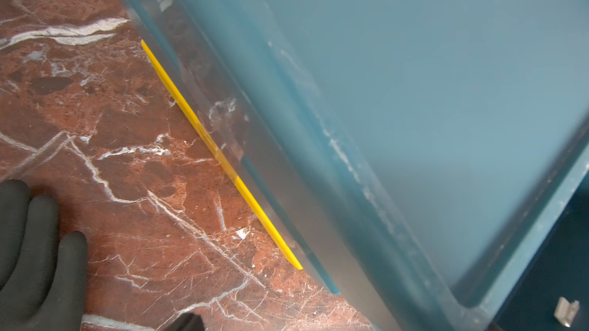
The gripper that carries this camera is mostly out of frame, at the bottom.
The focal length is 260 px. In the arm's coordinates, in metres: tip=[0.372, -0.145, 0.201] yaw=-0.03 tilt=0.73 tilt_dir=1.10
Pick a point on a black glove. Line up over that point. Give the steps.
Black glove: pixel (20, 274)
Going straight down, the gripper lands at: (262, 262)
Offset right in the picture: about -0.174 m
Offset up in the picture: about 0.003 m
Picture right, in the arm's axes = (cos(yaw), sin(yaw)) = (cos(-0.03), sin(-0.03)) = (1.000, -0.030)
Picture up, in the arm's axes = (-sin(yaw), cos(yaw)) = (0.030, 1.000)
Move = offset right * picture right + offset up * picture up = -0.174 * (1.000, -0.030) + 0.003 * (0.030, 1.000) = (-0.174, 0.008) m
Target = tip + move = (0.372, -0.145) + (-0.174, 0.008) = (0.198, -0.137) m
Distance to move = sqrt((-0.174)^2 + 0.008^2) = 0.174 m
Lined up before moving (within 0.02 m)? 0.174 >= 0.02, so no
